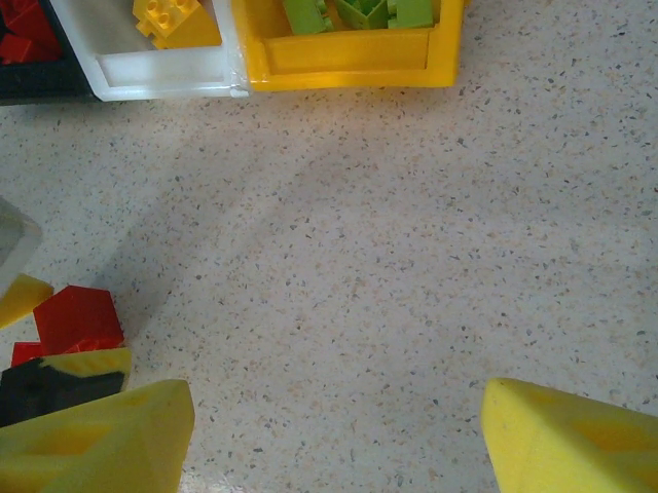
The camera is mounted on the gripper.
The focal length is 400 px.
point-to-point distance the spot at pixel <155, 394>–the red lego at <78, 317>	8.0 inches
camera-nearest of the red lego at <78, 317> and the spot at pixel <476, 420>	the spot at pixel <476, 420>
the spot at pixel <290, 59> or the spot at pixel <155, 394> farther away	the spot at pixel <290, 59>
